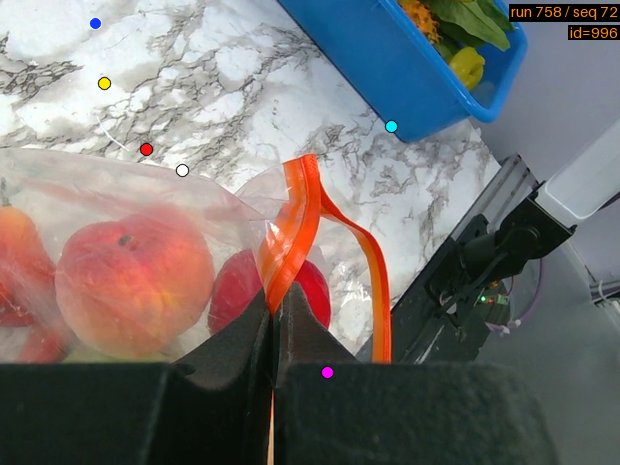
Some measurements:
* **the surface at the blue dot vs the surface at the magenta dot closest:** surface at the magenta dot
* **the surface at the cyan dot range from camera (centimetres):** 59.5
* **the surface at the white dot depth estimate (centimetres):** 39.2
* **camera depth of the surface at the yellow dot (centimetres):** 37.8
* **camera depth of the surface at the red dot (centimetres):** 37.9
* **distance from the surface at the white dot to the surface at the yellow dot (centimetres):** 10.5
